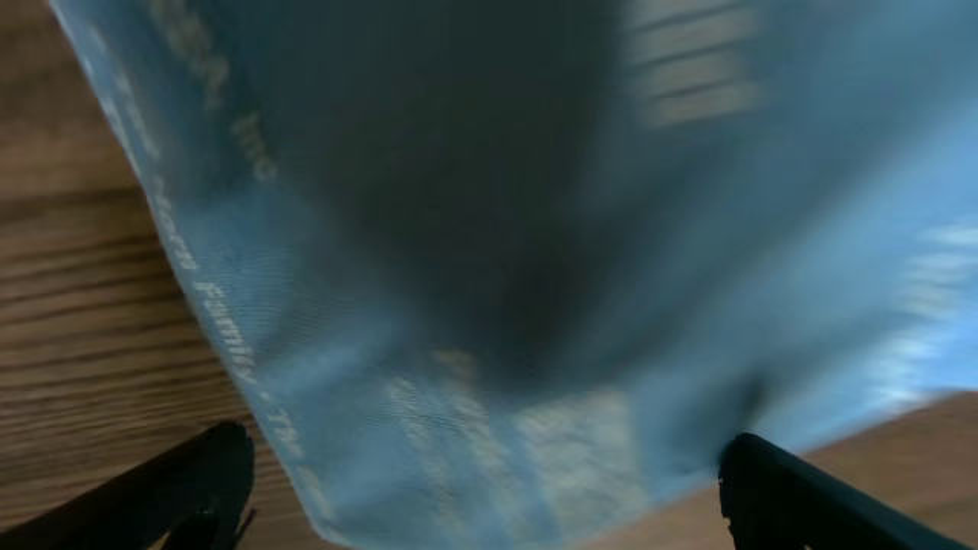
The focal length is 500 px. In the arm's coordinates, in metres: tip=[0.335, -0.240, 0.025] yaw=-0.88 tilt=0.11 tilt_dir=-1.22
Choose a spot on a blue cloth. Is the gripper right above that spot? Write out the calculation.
Blue cloth: pixel (569, 229)
Where the gripper would land: (475, 367)
Error right in the image: about 0.019 m
Error up in the image: about 0.035 m
Image right, in the arm's axes = (cos(yaw), sin(yaw)) = (cos(-0.88), sin(-0.88)) = (0.637, -0.771)
Image up, in the arm's axes = (-sin(yaw), cos(yaw)) = (0.771, 0.637)
Move = error right * image right + error up * image up = 0.019 * (0.637, -0.771) + 0.035 * (0.771, 0.637) = (0.039, 0.008) m
New position = tip + move = (0.335, -0.240) + (0.039, 0.008) = (0.374, -0.232) m
Distance to move = sqrt(0.039^2 + 0.008^2) = 0.040 m
Lined up (within 0.02 m)? 0.040 >= 0.02, so no
